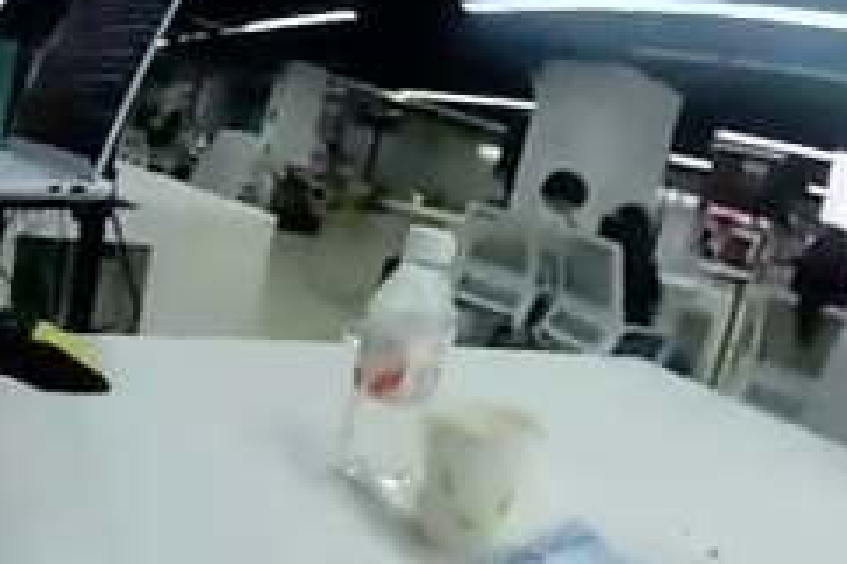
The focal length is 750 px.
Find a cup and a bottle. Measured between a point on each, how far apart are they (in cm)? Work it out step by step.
Cup: pixel (477, 439), depth ≈ 41.2 cm
Bottle: pixel (407, 324), depth ≈ 47.1 cm
Gap in the image plane ≈ 8.0 cm
Depth gap = 47.1 - 41.2 = 5.9 cm
Distance = sqrt(gap in the image plane^2 + depth gap^2) = sqrt(8.0^2 + 5.9^2) = 9.9 cm
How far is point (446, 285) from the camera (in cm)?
48.6
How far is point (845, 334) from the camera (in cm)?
115.7
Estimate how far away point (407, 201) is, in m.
5.387
